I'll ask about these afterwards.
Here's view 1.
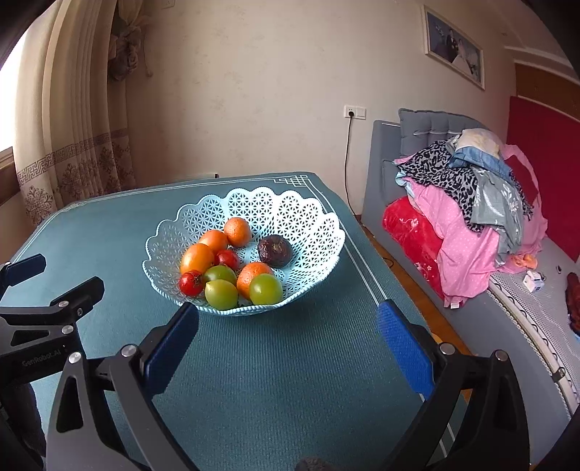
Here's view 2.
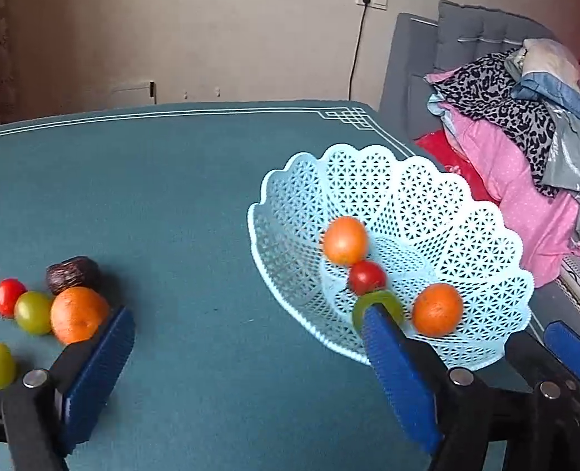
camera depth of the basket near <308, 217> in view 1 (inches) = 11
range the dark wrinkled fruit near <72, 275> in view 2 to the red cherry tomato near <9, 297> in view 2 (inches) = 2
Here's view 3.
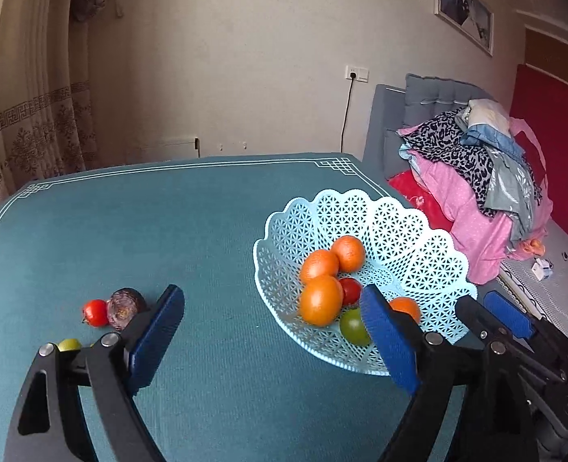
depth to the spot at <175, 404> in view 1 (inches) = 5
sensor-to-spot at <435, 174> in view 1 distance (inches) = 44
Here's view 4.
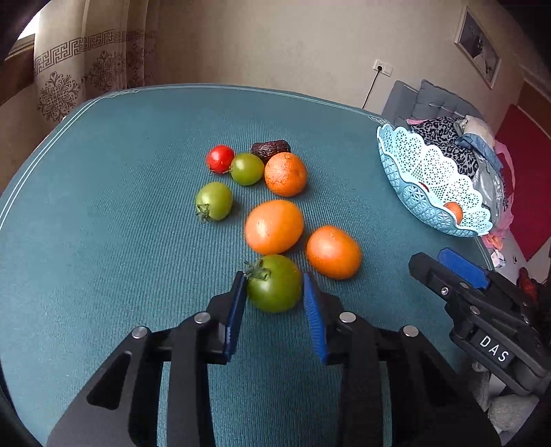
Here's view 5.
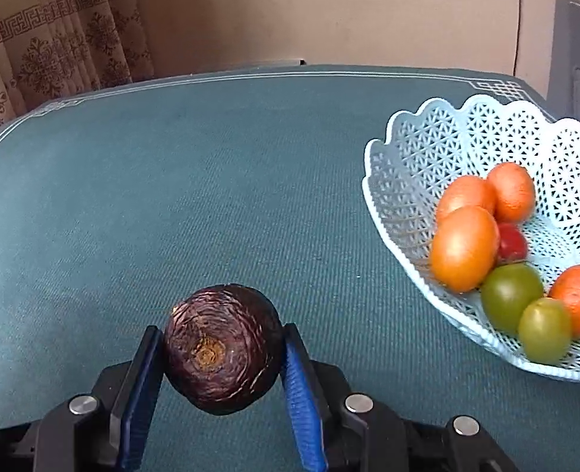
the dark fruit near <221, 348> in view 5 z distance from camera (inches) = 4
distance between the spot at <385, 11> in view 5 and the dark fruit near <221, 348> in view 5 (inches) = 56
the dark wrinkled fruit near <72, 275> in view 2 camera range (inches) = 7
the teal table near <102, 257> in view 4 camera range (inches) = 5
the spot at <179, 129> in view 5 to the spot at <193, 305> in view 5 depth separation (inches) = 9
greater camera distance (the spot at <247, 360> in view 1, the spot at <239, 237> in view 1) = spot at <239, 237> in view 1
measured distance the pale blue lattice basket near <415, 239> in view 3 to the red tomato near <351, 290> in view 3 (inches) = 5
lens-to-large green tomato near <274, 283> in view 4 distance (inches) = 4
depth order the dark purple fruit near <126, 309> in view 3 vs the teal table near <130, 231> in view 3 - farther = teal table
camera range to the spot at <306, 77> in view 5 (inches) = 17
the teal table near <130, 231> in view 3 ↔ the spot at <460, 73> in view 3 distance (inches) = 100
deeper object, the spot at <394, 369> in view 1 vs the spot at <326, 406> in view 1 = spot at <394, 369> in view 1
